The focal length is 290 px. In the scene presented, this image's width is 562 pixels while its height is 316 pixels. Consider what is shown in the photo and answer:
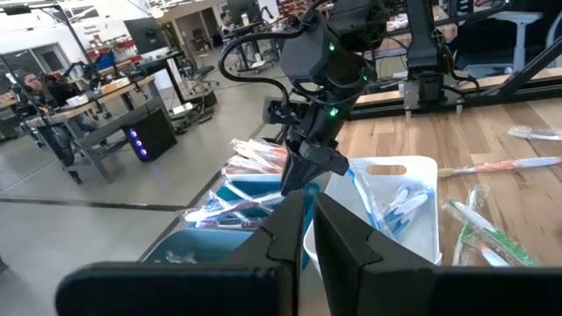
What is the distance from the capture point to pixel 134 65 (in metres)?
3.615

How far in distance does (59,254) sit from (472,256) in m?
2.797

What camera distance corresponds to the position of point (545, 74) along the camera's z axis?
2.125 ft

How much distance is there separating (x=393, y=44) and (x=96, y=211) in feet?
9.444

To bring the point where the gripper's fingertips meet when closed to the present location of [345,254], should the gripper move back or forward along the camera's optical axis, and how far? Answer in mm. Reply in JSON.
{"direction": "back", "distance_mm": 43}

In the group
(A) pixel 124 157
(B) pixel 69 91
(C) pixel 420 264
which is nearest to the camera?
(C) pixel 420 264

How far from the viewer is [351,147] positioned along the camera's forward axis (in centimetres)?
63.7

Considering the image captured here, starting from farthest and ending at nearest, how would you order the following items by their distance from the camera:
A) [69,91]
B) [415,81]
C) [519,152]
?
[69,91] > [415,81] > [519,152]

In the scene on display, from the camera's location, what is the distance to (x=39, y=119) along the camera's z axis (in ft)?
9.866

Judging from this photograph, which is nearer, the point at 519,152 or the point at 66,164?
the point at 519,152

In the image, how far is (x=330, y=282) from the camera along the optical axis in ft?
0.264

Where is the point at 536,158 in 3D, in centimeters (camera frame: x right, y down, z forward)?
(39.5, -0.2, 43.8)

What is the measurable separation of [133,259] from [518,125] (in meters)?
2.152

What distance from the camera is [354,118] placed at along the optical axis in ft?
2.497

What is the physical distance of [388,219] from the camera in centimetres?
36.9

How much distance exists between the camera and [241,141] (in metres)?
0.549

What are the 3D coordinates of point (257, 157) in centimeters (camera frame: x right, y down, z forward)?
(-4.7, -0.5, 53.2)

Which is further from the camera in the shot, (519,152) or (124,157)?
(124,157)

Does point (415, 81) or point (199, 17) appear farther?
point (199, 17)

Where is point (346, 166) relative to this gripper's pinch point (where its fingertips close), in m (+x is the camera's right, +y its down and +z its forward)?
(0.064, -0.012, 0.221)

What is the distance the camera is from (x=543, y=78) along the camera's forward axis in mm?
628

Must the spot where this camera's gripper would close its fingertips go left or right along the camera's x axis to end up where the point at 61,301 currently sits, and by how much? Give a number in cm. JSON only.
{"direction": "left", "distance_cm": 3.8}

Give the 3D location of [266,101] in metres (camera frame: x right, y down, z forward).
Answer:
(-0.022, -0.079, 0.383)

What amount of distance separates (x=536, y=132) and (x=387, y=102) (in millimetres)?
330

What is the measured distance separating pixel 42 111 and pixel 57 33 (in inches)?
90.28

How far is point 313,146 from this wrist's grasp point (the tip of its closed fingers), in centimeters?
22.5

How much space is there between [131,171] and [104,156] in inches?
19.67
